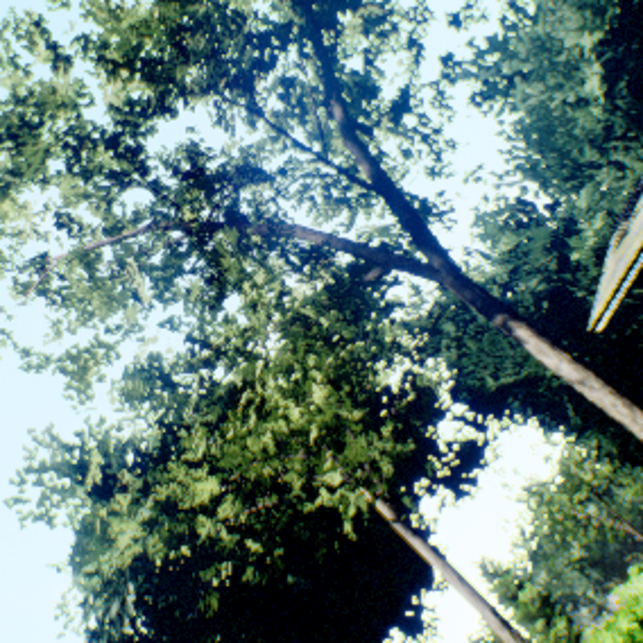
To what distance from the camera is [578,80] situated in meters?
31.1

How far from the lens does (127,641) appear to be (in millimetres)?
39483

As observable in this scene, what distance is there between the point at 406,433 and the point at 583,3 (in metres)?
32.2

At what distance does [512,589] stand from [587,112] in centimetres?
6211

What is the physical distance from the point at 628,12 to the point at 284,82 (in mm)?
16716

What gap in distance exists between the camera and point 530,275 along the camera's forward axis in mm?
56326

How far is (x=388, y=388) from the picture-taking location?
55.9 m

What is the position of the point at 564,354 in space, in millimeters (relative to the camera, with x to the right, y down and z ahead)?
(4881, 554, 16263)

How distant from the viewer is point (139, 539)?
1574 inches

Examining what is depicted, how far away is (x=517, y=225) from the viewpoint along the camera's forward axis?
5777 centimetres

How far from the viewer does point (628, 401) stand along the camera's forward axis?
15656 millimetres

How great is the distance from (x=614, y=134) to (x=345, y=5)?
50.3 ft

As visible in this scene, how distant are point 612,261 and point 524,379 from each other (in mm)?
42973

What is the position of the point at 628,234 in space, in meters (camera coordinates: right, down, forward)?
(5.07, -1.59, 13.24)

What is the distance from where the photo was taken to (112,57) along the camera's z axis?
16.8 m

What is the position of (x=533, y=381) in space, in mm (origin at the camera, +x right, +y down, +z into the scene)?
(13873, 3687, 53263)

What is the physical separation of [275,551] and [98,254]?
21.3 meters

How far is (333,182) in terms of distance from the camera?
24.8 m
